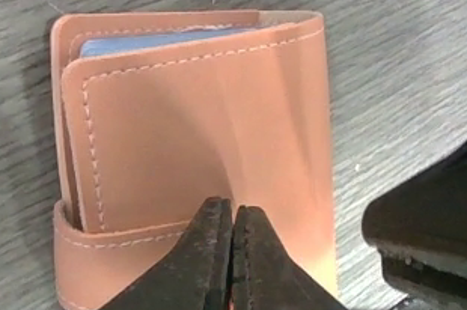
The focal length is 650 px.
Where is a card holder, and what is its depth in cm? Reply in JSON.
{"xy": [189, 118], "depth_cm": 14.3}
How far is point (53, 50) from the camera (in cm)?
14.6
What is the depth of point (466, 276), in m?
0.13
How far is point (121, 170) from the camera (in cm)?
13.7
